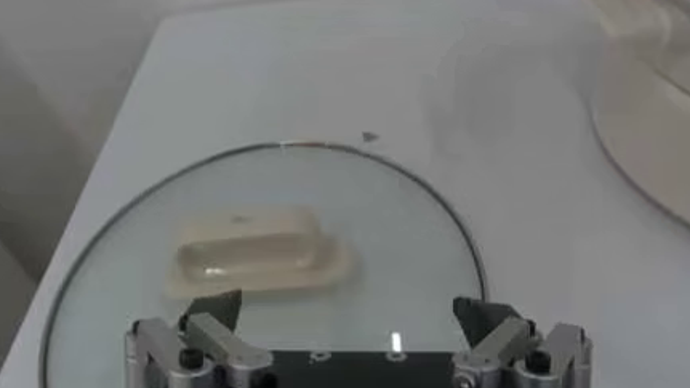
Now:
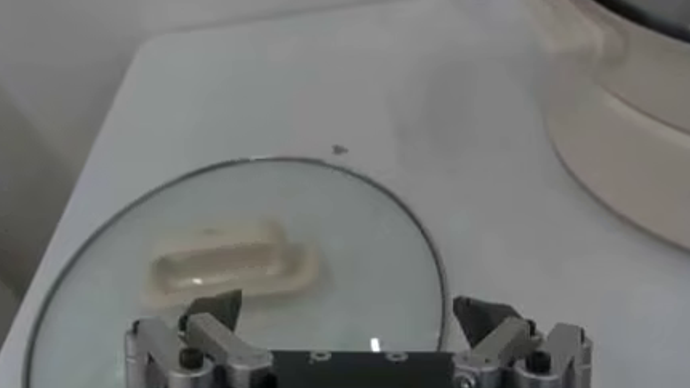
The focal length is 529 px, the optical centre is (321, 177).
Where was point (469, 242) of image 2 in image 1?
[509, 238]
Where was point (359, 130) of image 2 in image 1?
[390, 117]
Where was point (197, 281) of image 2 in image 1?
[220, 272]
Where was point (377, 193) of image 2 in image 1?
[410, 183]
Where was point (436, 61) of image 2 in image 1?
[470, 47]
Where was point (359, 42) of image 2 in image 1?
[389, 26]
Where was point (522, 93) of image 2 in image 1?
[563, 82]
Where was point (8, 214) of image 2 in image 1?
[25, 194]
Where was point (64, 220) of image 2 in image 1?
[83, 203]
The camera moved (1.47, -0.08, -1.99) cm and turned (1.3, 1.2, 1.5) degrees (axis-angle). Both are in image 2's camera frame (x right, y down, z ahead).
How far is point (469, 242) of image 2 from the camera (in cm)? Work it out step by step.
In image 1: (509, 238)
Lens distortion: small
With the camera's turn undone = (509, 238) rotated by (-1.3, -1.2, -1.5) degrees = (499, 245)
Parallax in x = 499 − 469 = 30 px
Pixels from centre = 499 − 321 = 178 px
Depth = (focal length × move right − pixels from centre × move ahead) ÷ parallax = (529 × 1.47 − 178 × (-1.99)) ÷ 30 = (777.63 − (-354.22)) ÷ 30 = 1131.85 ÷ 30 = 37.7 cm
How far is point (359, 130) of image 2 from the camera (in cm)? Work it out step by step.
In image 1: (390, 117)
Lens distortion: small
With the camera's turn undone = (390, 117) rotated by (-1.3, -1.2, -1.5) degrees = (377, 128)
Parallax in x = 377 − 359 = 18 px
Pixels from centre = 377 − 321 = 56 px
Depth = (focal length × move right − pixels from centre × move ahead) ÷ parallax = (529 × 1.47 − 56 × (-1.99)) ÷ 18 = (777.63 − (-111.44)) ÷ 18 = 889.07 ÷ 18 = 49.4 cm
